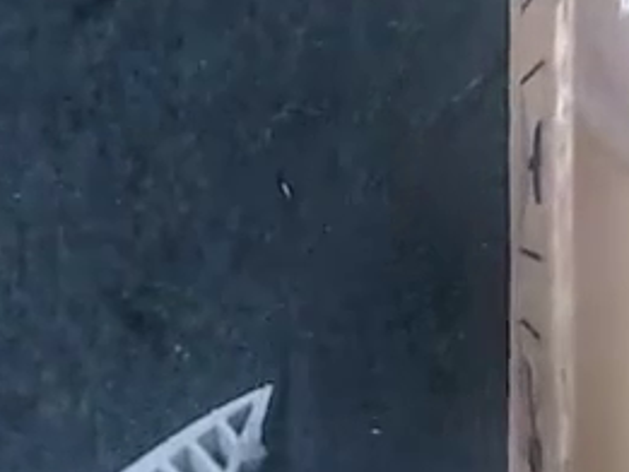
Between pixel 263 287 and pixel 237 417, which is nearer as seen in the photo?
pixel 237 417

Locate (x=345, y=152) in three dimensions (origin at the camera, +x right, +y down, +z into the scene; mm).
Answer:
(5, -13, 167)

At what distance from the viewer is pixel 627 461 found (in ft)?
0.495

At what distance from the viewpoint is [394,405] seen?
0.549 feet

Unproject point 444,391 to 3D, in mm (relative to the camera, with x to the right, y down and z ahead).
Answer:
(20, 24, 167)

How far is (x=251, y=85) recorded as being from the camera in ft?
0.551

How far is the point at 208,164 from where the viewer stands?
0.169 m

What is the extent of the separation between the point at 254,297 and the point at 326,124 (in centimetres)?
2.9

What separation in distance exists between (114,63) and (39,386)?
50mm

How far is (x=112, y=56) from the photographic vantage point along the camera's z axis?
16.9 cm

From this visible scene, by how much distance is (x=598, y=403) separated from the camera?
0.497 feet

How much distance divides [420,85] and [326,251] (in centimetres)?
2.9

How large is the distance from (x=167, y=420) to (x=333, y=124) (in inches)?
2.05

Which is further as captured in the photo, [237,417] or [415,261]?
[415,261]

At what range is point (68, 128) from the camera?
17.0 cm

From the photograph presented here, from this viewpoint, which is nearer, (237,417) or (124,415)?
(237,417)

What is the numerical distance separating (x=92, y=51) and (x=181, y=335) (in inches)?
1.77

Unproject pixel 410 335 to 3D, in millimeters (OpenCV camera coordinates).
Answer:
(15, 15, 167)

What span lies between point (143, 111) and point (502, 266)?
0.059m

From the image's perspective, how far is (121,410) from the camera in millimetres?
170

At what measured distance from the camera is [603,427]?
151mm
